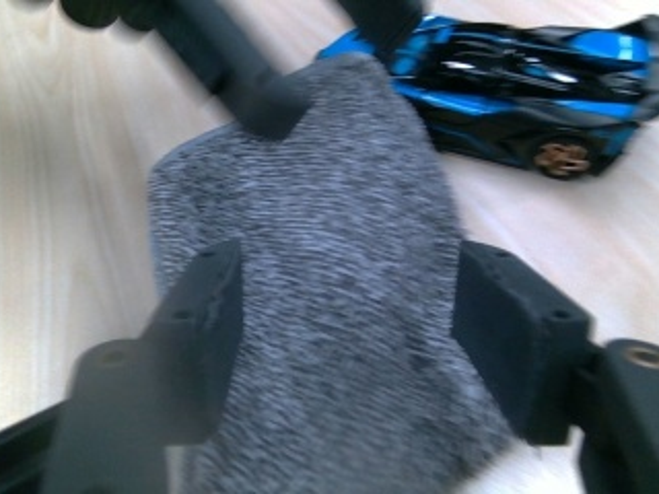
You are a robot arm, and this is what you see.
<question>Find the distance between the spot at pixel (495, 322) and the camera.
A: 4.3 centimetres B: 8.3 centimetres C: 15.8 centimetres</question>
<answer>B</answer>
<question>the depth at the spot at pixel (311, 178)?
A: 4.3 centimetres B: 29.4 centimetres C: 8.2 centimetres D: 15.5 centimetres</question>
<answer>D</answer>
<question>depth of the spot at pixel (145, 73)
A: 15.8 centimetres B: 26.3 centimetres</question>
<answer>B</answer>
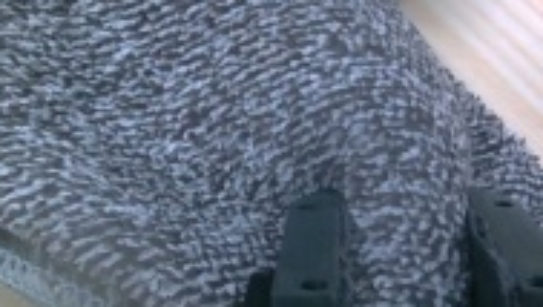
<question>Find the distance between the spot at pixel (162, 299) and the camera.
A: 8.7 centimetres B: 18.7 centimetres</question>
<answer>A</answer>
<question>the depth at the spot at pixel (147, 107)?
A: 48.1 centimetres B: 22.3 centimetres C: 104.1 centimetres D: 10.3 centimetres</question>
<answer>D</answer>
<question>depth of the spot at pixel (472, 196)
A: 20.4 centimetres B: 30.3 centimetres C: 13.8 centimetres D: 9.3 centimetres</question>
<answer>D</answer>
